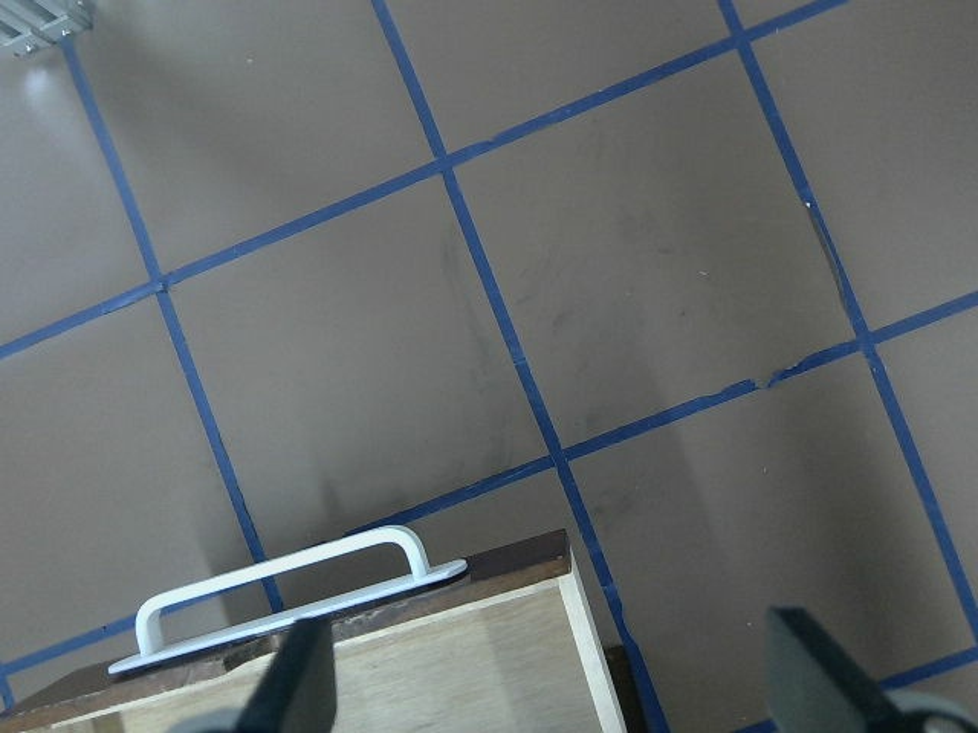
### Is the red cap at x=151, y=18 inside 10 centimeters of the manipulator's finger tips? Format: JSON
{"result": null}

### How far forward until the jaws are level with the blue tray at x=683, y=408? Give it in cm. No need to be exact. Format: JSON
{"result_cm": null}

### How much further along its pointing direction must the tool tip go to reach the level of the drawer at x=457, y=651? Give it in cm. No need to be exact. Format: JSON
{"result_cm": 24}

